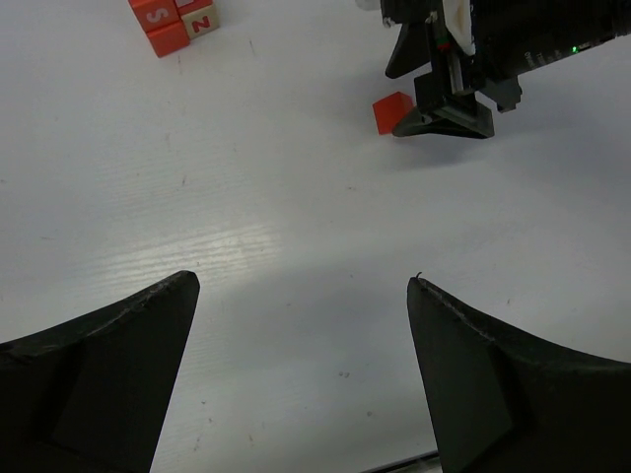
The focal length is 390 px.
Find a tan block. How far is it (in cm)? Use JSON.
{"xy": [200, 22], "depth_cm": 31.9}
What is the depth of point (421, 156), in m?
0.352
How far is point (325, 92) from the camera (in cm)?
34.5
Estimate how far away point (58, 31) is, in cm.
32.0
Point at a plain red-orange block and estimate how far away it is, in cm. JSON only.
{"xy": [390, 108], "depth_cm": 34.2}
